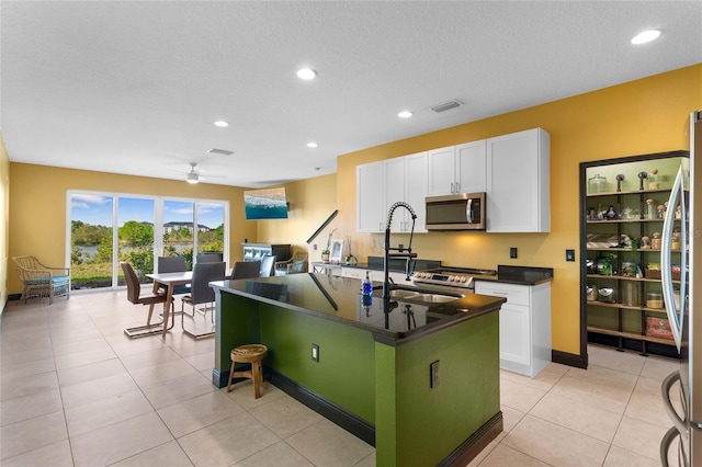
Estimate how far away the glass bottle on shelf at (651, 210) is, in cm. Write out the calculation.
Edge pixels: (650, 198), (650, 219)
Real size ≈ 24.9 cm
Apparent size = 219 − 198 = 21 px
Focal length ≈ 340 px
Depth = focal length × real size ÷ apparent size = 340 × 24.9 ÷ 21 = 403.1 cm
